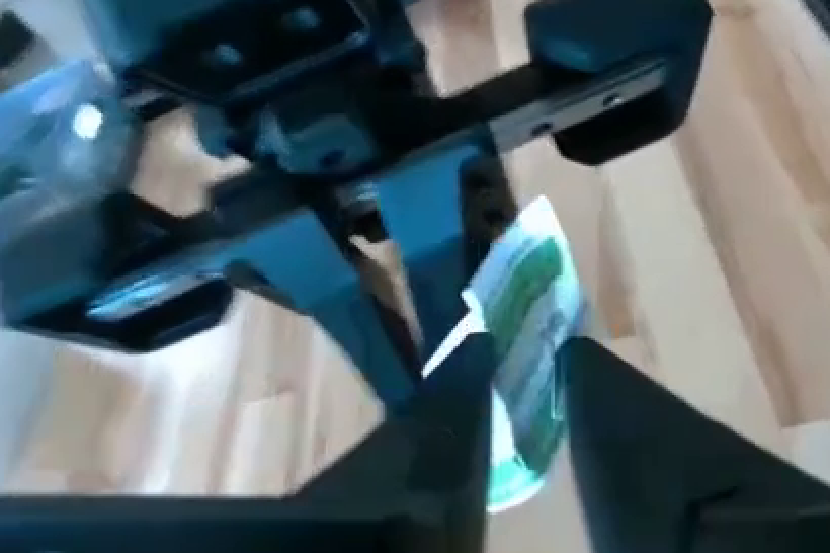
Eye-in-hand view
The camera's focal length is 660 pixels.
### to get to the narrow green-and-white strip packet at (527, 343), which way does the gripper go and how far on each axis
left 0.1 in, then up 0.4 in, then back 0.3 in

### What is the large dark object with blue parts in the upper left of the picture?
It looks like another robotic gripper, with black and blue parts.

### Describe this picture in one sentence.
Two dark robotic grippers meet around a small green-and-white packet above a light wood-patterned surface, in a slightly blurry view.

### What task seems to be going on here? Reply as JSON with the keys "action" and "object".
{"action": "holding or passing between two grippers", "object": "green-and-white packet"}

